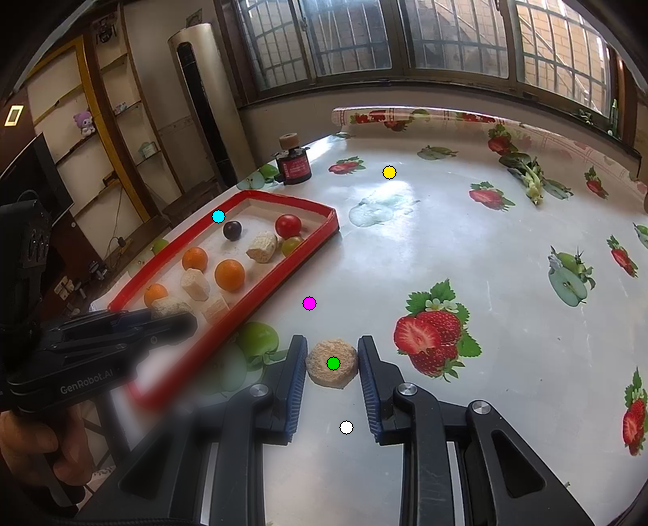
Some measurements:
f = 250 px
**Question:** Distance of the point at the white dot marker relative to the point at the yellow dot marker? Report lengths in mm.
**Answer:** 394 millimeters

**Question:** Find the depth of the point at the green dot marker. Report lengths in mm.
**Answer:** 111 millimeters

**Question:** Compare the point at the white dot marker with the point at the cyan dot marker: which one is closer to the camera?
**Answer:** the point at the white dot marker

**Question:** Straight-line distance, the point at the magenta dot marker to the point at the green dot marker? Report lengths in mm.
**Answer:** 131 millimeters

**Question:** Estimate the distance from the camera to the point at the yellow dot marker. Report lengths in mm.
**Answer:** 402 millimeters

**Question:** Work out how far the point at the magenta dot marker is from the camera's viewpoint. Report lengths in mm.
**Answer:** 239 millimeters

